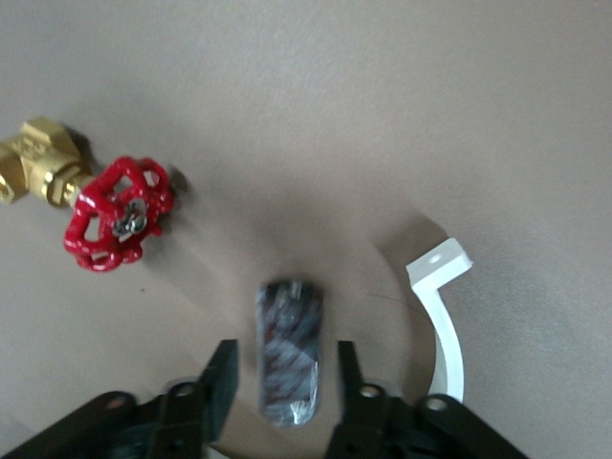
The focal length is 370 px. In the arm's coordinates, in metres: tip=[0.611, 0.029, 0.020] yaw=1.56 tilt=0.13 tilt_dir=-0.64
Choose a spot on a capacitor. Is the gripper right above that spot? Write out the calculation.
Capacitor: at (289, 349)
Where the gripper would land: (287, 367)
Offset right in the picture ≈ 0.001 m
Offset up in the picture ≈ 0.009 m
Picture right, in the arm's axes = (cos(yaw), sin(yaw)) = (cos(1.56), sin(1.56)) = (0.011, 1.000)
Picture up, in the arm's axes = (-sin(yaw), cos(yaw)) = (-1.000, 0.011)
Move = offset right × picture right + offset up × picture up = 0.001 × (0.011, 1.000) + 0.009 × (-1.000, 0.011) = (-0.009, 0.001) m
New position = tip + move = (0.611, 0.029) + (-0.009, 0.001) = (0.602, 0.030) m
Length of the move = √((-0.009)² + 0.001²) = 0.009 m
Lined up (within 0.02 m)? 0.009 < 0.02, so yes
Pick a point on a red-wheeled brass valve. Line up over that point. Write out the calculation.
Red-wheeled brass valve: at (120, 213)
Where the gripper would land: (287, 367)
Offset right in the picture ≈ -0.059 m
Offset up in the picture ≈ 0.074 m
Picture right, in the arm's axes = (cos(yaw), sin(yaw)) = (cos(1.56), sin(1.56)) = (0.011, 1.000)
Picture up, in the arm's axes = (-sin(yaw), cos(yaw)) = (-1.000, 0.011)
Move = offset right × picture right + offset up × picture up = -0.059 × (0.011, 1.000) + 0.074 × (-1.000, 0.011) = (-0.075, -0.058) m
New position = tip + move = (0.611, 0.029) + (-0.075, -0.058) = (0.536, -0.029) m
Length of the move = √((-0.075)² + (-0.058)²) = 0.095 m
Already lined up (within 0.02 m)? 0.095 ≥ 0.02, so no
